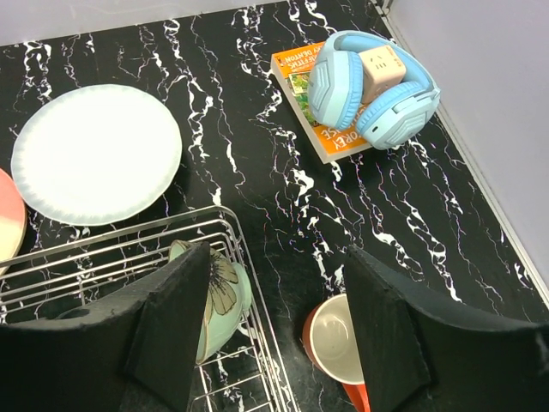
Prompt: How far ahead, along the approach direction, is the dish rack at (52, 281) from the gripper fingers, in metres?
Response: The approach-axis offset between the TCP and the dish rack at (52, 281) is 0.116 m.

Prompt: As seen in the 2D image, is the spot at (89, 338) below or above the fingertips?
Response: In the 2D image, the spot at (89, 338) is below the fingertips.

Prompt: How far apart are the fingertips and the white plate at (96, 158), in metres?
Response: The distance from the fingertips to the white plate at (96, 158) is 0.404 m.

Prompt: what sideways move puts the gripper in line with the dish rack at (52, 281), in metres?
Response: The lateral shift required before the jaws line up with the dish rack at (52, 281) is 0.275 m to the left.

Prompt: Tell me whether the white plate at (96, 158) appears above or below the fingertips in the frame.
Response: The white plate at (96, 158) appears above the fingertips in the frame.

